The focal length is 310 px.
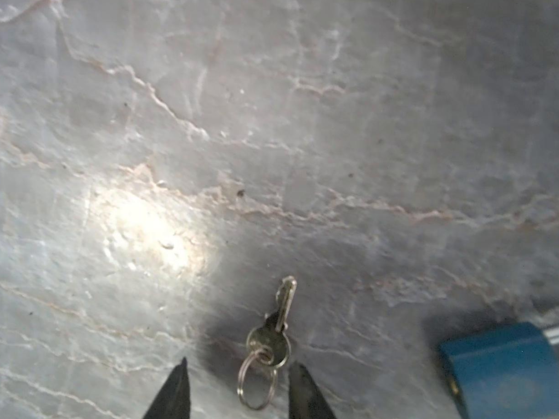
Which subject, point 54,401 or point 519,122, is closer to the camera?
point 519,122

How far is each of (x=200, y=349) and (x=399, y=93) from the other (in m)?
0.10

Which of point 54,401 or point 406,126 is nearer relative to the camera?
point 406,126

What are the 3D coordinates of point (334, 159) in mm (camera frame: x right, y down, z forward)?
(15, -13, 90)

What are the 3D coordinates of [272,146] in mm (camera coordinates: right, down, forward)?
(-2, -17, 89)

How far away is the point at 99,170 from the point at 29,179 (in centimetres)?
2.6

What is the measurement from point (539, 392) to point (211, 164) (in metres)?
0.11

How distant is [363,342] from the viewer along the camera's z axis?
10.2 centimetres

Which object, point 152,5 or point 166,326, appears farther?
point 166,326

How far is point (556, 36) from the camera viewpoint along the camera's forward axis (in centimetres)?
8.4

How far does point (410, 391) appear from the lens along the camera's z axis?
0.10 metres

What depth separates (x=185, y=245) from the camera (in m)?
0.10

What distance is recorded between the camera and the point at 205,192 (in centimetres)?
9.2

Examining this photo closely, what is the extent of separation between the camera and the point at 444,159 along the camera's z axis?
9.0cm

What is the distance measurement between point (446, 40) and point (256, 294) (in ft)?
0.27

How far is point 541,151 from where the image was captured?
8.9cm

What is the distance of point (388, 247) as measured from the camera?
0.10 m

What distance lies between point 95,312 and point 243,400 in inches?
2.34

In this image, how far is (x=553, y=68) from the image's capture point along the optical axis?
8.5 cm

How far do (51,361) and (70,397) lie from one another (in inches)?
0.61

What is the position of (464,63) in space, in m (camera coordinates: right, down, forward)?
(0.046, -0.035, 0.085)
